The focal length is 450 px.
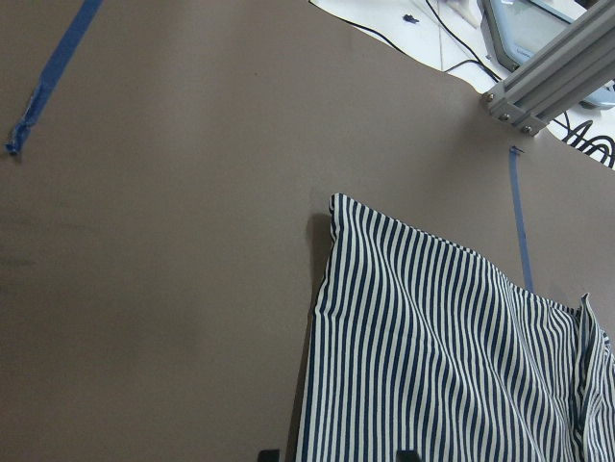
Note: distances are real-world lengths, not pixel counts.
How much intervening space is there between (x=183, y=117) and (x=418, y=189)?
0.655 feet

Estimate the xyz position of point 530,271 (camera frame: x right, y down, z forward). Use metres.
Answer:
(0.202, 0.035, 0.405)

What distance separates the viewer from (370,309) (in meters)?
0.303

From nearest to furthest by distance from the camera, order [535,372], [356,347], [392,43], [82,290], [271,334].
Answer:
[82,290], [271,334], [356,347], [535,372], [392,43]

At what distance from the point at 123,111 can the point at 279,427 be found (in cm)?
21.4

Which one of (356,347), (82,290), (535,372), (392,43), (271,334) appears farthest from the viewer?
(392,43)

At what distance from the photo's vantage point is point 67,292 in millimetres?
227

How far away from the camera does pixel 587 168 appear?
0.530 meters

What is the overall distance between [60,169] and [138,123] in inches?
2.27

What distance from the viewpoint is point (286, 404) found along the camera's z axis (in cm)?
25.5

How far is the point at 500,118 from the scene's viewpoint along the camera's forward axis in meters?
0.470

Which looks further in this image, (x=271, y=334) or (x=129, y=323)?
(x=271, y=334)

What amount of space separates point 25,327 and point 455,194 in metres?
0.335

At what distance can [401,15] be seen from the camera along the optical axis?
686 mm

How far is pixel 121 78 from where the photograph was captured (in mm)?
292

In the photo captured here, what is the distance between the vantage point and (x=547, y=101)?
1.462 feet

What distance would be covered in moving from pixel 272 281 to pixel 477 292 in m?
0.166

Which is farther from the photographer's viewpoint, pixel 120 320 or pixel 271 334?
pixel 271 334

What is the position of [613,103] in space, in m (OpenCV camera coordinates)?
(0.582, -0.248, 0.846)

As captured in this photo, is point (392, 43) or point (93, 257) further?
point (392, 43)

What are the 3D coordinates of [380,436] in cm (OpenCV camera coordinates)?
(4.4, 12.3, 27.0)

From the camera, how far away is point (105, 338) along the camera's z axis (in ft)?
0.744

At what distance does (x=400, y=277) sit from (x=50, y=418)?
0.230 m
